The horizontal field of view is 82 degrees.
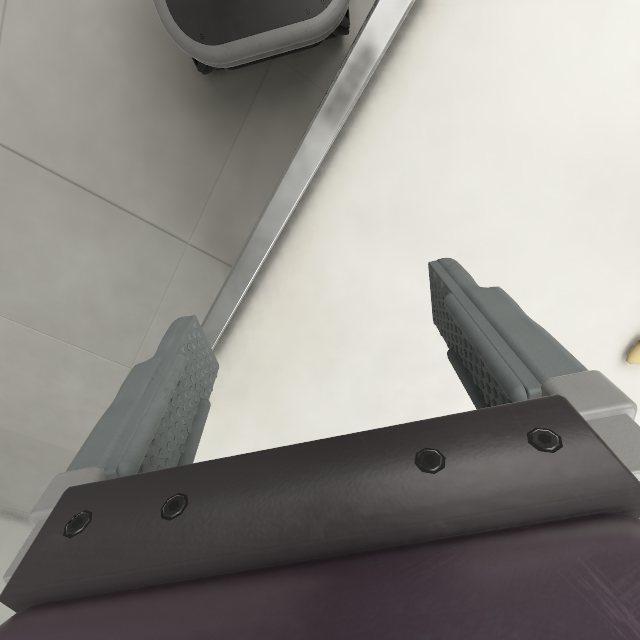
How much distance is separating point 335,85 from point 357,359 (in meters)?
0.302

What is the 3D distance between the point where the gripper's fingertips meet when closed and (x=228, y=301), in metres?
0.264

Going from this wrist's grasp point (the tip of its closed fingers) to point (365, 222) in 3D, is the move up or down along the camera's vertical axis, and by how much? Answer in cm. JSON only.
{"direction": "up", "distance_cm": 10.1}

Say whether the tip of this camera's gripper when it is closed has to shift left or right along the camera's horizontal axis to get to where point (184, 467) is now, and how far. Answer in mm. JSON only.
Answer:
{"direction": "left", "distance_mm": 24}

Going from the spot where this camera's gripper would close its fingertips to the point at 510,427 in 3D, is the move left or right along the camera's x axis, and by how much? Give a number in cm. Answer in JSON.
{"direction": "right", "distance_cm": 3.3}

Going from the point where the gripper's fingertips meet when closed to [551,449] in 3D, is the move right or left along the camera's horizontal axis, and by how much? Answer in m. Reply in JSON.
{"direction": "right", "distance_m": 0.036}

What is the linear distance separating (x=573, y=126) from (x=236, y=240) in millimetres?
1007

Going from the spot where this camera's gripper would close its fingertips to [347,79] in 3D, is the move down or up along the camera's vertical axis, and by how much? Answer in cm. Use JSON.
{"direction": "up", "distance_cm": 19.5}

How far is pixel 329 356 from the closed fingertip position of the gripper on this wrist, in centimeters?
32.1

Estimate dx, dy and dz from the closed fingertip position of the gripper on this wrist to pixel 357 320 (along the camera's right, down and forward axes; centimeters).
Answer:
(4.7, 0.2, 29.1)

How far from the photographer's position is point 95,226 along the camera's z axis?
3.833 ft

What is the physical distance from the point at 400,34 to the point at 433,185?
0.424ft

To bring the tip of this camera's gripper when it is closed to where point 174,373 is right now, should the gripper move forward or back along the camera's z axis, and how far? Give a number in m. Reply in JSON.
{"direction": "back", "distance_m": 0.035}

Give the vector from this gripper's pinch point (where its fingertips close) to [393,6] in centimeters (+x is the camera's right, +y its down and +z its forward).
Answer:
(5.7, -23.5, 12.2)

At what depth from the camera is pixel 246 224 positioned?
1181mm

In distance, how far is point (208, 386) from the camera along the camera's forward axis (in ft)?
0.484

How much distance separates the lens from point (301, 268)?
0.408 metres

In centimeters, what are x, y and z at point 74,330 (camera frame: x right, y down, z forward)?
(-91.1, 3.9, 136.0)

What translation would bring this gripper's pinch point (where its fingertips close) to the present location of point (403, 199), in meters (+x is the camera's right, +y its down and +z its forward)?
(0.087, -0.122, 0.220)

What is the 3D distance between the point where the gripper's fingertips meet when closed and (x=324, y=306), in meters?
0.280
